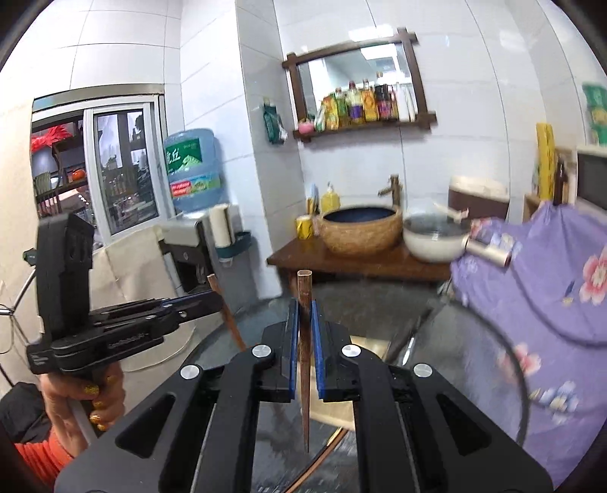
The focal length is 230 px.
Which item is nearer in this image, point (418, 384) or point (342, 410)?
point (418, 384)

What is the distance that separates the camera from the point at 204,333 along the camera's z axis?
3.972 ft

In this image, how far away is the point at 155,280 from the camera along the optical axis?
40.76 inches

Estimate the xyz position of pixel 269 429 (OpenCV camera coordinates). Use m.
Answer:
(-0.059, 0.319, 0.308)

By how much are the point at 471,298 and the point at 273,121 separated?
111.1 centimetres

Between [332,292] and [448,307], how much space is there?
1.169 ft

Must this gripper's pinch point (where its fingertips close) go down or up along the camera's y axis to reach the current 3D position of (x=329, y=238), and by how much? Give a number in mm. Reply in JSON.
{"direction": "up", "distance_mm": 64}

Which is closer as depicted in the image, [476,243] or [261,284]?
[476,243]

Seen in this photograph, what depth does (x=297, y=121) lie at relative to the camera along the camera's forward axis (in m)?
1.206

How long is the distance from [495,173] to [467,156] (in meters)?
0.175

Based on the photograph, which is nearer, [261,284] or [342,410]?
[342,410]

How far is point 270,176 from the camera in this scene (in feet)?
3.573

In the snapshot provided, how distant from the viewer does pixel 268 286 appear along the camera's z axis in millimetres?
1225

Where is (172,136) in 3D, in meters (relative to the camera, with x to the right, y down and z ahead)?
(-0.591, -0.490, 0.848)

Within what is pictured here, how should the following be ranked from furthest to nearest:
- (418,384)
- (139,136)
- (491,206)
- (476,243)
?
(139,136) > (491,206) > (476,243) > (418,384)

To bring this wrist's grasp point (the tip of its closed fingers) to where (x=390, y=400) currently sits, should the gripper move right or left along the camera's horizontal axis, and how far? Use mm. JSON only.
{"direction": "right", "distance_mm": 23}

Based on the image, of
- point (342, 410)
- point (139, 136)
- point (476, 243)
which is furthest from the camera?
point (139, 136)

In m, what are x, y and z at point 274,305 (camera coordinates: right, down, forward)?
(-0.087, 0.185, 0.697)

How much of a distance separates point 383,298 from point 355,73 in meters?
1.116

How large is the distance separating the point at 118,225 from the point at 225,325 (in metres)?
0.813

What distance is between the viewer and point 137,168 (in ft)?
3.134

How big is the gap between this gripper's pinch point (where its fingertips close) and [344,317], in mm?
499

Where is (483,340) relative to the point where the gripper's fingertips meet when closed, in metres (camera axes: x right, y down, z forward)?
(0.409, 0.181, 0.250)

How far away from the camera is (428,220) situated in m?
0.821

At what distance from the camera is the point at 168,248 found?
3.533ft

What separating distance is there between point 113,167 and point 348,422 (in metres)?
1.341

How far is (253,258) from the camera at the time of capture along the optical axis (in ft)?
3.936
